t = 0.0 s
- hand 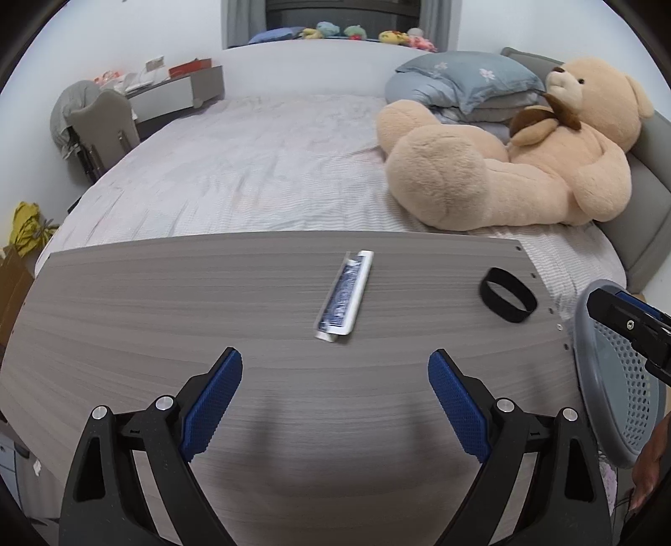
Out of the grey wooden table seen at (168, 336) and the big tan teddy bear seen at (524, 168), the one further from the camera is the big tan teddy bear.
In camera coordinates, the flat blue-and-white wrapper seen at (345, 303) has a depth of 19.6cm.
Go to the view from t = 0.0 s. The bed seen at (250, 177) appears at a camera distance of 54.2cm.
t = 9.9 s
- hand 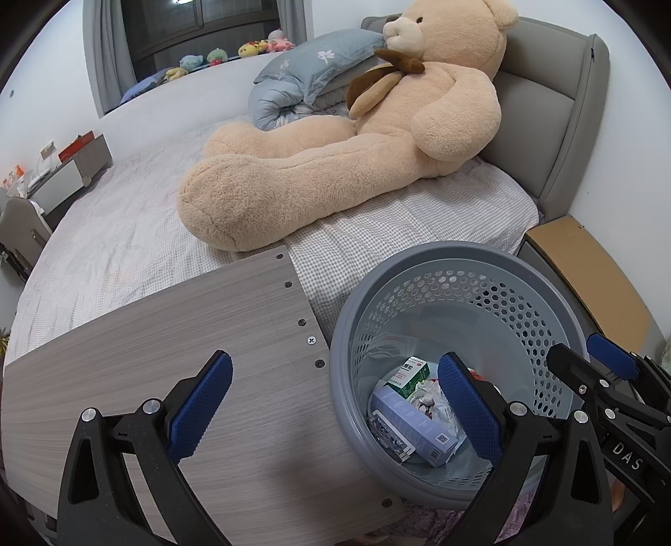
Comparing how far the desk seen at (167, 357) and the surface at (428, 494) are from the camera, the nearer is the surface at (428, 494).
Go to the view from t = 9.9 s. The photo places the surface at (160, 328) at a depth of 24.3cm.
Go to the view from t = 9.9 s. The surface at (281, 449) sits 16.9cm from the camera.
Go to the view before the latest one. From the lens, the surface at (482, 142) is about 57.7cm away.
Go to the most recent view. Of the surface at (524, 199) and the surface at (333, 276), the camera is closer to the surface at (333, 276).
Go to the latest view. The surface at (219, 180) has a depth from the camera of 32.5cm.
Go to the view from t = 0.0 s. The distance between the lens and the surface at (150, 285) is 21.6cm.
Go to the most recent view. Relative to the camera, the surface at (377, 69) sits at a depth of 55.2cm.
